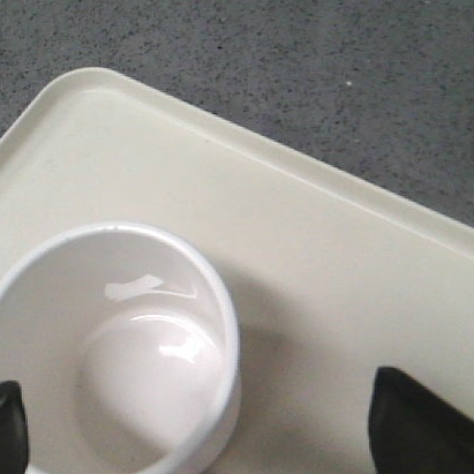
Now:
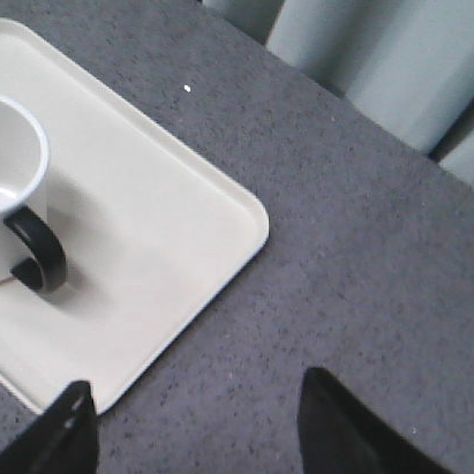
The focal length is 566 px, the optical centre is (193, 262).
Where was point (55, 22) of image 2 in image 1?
[146, 45]
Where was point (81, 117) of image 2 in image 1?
[216, 180]
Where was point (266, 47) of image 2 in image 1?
out of view
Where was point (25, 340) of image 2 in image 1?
out of view
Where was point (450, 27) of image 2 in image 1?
out of view
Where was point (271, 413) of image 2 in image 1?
out of view
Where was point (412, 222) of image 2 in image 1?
out of view
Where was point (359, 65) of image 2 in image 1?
out of view
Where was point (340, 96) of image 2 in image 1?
out of view
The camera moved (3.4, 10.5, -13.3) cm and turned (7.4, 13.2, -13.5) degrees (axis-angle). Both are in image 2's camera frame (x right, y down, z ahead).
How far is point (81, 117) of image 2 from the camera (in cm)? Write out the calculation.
In image 1: (216, 180)
Lens distortion: small
Without the rotation = (216, 180) rotated by (-7.4, -13.2, 13.5) degrees = (96, 245)
Disparity in y = 245 - 117 = 128 px
Pixels from centre = 245 - 262 = -17 px
Depth = (focal length * move down - pixels from centre * move ahead) / disparity = (566 * 10.5 - (-17) * (-13.3)) / 128 = (5943 - 226.1) / 128 = 5716.9 / 128 = 44.7 cm
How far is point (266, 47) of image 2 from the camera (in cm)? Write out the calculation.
In image 1: out of view, so can't triangulate
Estimated depth ≈ 54.6 cm
